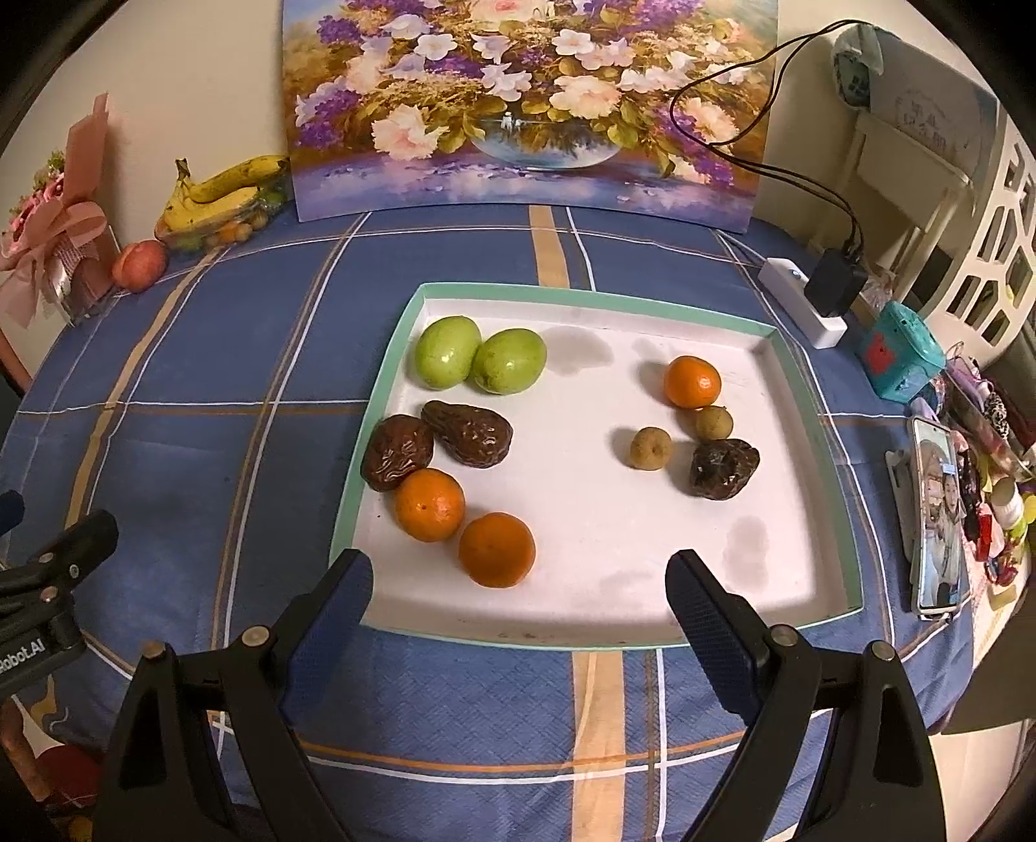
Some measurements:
Which direction, right or left, must x grow across the image so that the flower painting gets a smaller x than the small tan fruit at x=653, y=445?
Answer:
Right
For an arm entering from the right edge of the camera's view, which of the flower painting or the small tan fruit at x=653, y=445 is first in line?
Answer:
The small tan fruit
